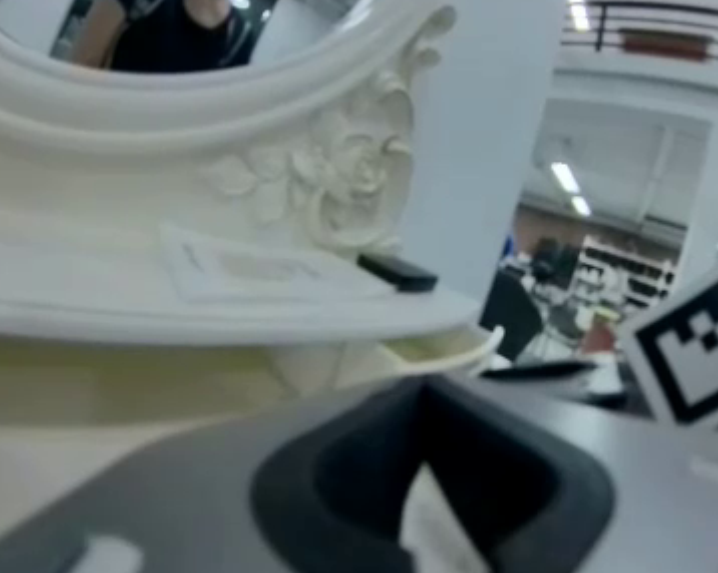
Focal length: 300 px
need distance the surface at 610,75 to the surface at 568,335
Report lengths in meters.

2.44 m.

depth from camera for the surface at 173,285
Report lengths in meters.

0.15 m.

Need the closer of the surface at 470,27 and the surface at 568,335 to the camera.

The surface at 470,27.

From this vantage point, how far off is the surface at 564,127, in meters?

2.37 m.

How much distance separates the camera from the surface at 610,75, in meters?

1.54 m.

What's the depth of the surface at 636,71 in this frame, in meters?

1.34 m.

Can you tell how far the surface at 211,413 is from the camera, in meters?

0.20 m.

